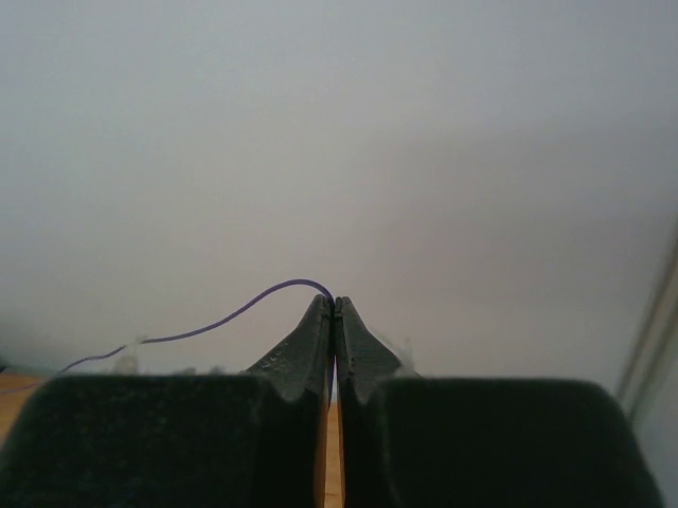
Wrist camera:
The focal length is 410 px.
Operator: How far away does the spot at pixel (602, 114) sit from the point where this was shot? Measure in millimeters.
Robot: About 380 millimeters from the camera.
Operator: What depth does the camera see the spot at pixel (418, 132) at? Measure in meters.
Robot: Estimated at 0.421 meters.
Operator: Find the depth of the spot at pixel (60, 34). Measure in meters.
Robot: I'd say 0.432 meters.
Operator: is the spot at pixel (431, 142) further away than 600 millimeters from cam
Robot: no
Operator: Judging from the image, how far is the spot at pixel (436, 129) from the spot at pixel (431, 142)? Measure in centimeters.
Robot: Roughly 1.4 centimeters.
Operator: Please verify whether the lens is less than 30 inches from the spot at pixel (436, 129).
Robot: yes
